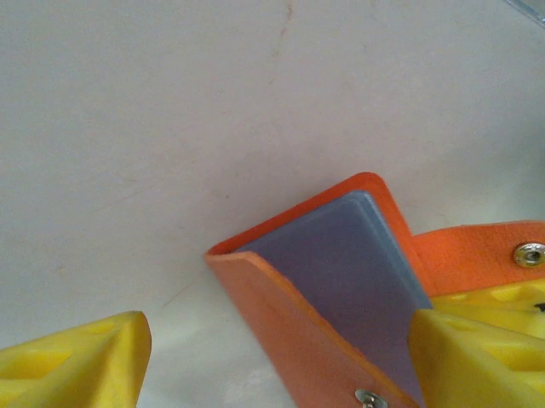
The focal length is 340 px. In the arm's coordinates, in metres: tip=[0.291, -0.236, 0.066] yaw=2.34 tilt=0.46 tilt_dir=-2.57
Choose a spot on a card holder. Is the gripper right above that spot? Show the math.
Card holder: pixel (341, 280)
Spot straight below the gripper: (274, 312)
Gap right in the image ~ 0.023 m
Gap up in the image ~ 0.010 m
Image right, in the arm's axes = (cos(yaw), sin(yaw)) = (cos(2.34), sin(2.34)) = (-0.696, 0.718)
Image up, in the arm's axes = (-sin(yaw), cos(yaw)) = (-0.718, -0.696)
Move = gap right * image right + gap up * image up = 0.023 * (-0.696, 0.718) + 0.010 * (-0.718, -0.696) = (-0.023, 0.010) m
Goal = tip + move = (0.291, -0.236) + (-0.023, 0.010) = (0.268, -0.226) m
Length of the move = sqrt((-0.023)**2 + 0.010**2) = 0.025 m
Lined up (within 0.02 m)? 0.025 >= 0.02, so no
